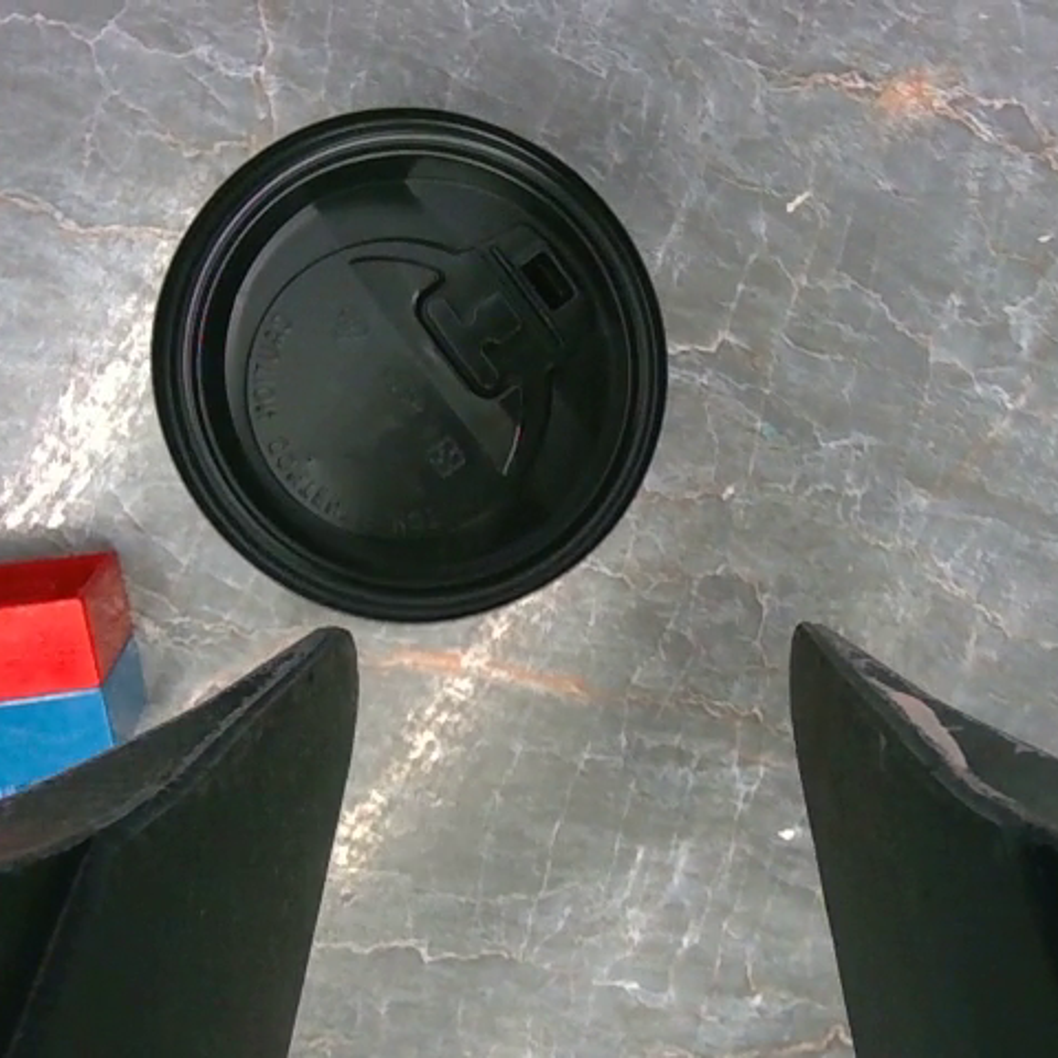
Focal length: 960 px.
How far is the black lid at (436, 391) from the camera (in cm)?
17.3
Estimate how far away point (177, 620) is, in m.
0.220
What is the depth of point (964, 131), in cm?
23.3
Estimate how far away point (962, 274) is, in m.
0.244
